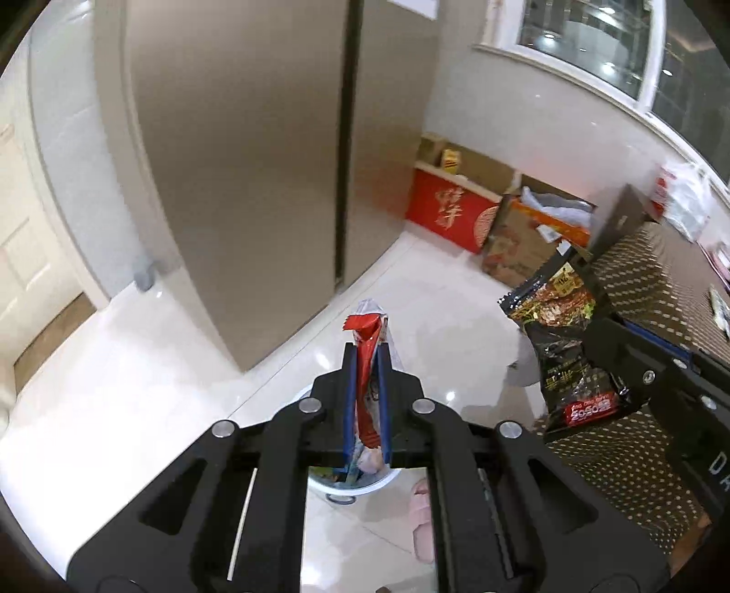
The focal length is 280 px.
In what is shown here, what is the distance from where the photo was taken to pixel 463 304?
1.034 m

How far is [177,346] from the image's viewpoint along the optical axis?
767mm

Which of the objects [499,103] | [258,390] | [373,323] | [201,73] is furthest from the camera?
[499,103]

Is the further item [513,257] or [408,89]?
[513,257]

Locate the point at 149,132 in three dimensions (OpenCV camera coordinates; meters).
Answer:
(-0.291, -0.201, 0.252)

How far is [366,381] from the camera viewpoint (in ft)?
0.345

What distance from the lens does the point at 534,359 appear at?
0.503 m

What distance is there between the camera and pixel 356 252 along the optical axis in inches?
36.71

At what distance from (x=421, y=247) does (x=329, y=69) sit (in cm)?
90.9

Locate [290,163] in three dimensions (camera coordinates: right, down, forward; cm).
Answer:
(-15.0, -23.6, 50.5)

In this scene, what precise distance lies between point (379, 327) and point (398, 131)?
81.0 cm

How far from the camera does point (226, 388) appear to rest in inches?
27.94

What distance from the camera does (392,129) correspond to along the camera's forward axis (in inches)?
28.97

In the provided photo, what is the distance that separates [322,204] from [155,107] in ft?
1.508

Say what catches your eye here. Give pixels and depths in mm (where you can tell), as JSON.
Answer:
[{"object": "dark window pane", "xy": [588, 41]}, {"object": "black snack packet", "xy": [570, 346]}, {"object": "red box", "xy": [450, 214], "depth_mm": 1207}, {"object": "glossy white tiled floor", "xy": [424, 292], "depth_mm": 1057}]

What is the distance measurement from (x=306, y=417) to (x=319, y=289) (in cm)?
79.3

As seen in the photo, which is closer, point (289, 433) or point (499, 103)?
point (289, 433)

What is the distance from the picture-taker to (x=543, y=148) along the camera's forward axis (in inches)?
37.29
